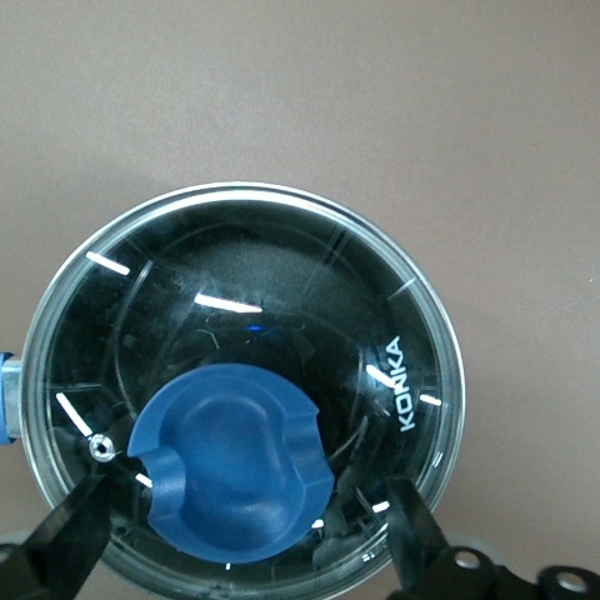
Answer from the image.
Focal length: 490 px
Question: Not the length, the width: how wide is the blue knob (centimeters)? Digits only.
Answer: 5.4

